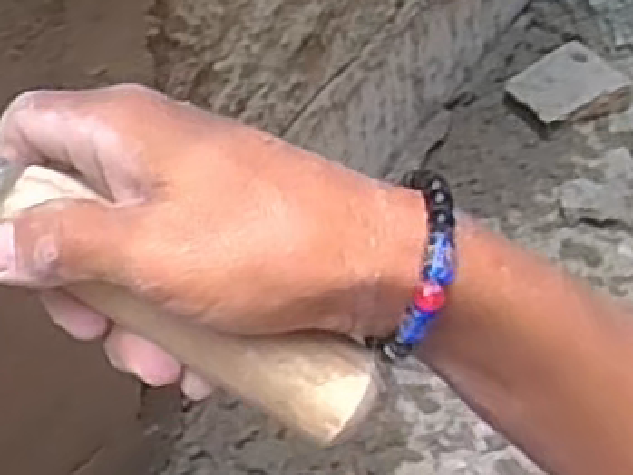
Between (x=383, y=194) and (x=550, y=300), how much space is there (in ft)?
0.177

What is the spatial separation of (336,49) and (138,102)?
53.9 cm

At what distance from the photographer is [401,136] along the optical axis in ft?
3.403

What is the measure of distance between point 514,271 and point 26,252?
134 mm

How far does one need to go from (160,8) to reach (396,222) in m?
0.357

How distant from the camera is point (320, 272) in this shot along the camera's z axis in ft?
0.954

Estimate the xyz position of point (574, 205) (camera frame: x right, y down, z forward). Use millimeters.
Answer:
(228, -30, 1005)

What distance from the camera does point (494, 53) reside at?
113.4 centimetres

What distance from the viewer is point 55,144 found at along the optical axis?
0.313 meters

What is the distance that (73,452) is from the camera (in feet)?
2.347

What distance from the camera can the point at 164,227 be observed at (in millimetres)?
285

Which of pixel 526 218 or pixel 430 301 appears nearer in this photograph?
pixel 430 301

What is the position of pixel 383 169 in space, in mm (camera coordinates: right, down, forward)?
(63, -65, 1039)

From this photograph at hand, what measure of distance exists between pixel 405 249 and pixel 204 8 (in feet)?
1.283

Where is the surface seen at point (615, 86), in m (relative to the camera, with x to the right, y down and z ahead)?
(0.282, -0.145, 1.060)

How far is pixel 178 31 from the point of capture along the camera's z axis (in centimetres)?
64.0

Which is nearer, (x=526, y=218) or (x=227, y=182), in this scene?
(x=227, y=182)

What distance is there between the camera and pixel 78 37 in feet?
1.796

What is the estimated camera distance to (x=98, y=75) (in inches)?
22.58

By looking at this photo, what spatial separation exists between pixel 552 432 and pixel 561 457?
11mm
